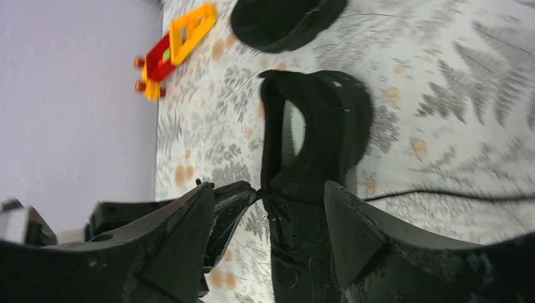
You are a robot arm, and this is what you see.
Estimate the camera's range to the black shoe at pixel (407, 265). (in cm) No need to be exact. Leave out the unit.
6
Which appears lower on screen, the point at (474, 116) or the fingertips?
the fingertips
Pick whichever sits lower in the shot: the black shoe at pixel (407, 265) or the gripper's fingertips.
the black shoe at pixel (407, 265)
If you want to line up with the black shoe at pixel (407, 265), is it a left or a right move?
right
